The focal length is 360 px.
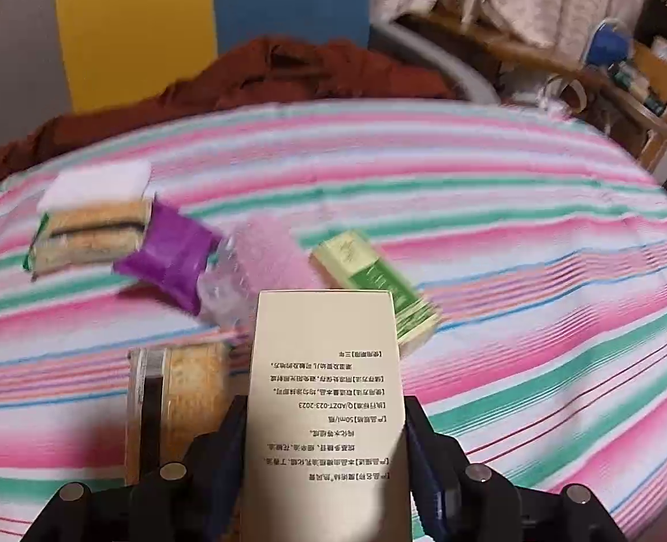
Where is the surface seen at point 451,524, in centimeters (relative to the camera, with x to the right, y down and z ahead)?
(2.7, 5.5, 6.0)

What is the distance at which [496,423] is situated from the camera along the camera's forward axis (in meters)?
0.16

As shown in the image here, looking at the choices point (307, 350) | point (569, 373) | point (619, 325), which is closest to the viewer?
point (307, 350)

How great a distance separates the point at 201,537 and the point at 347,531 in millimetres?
41

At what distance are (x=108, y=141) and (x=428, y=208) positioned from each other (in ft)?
1.10

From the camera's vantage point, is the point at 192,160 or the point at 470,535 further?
the point at 192,160

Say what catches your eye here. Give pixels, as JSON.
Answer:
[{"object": "carton", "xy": [373, 287]}]

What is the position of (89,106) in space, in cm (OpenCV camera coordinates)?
(-58.9, -42.5, 65.2)

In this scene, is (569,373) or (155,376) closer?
(155,376)

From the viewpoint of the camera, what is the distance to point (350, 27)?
2.420 feet

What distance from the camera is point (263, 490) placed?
83 millimetres

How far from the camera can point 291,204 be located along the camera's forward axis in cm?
25.6

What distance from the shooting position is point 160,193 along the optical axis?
0.851ft

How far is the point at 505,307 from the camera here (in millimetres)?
210

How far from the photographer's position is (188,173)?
276 mm

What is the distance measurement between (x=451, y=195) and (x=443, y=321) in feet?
0.41

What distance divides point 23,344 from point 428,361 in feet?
0.85

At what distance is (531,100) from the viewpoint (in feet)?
2.54
